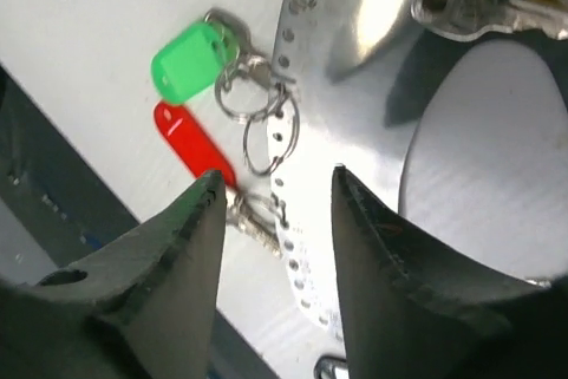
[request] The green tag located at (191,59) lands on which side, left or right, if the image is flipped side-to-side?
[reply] Right
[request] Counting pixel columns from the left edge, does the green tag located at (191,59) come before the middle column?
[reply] Yes
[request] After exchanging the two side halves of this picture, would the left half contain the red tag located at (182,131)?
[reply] No
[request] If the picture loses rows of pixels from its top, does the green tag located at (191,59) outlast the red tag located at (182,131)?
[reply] No
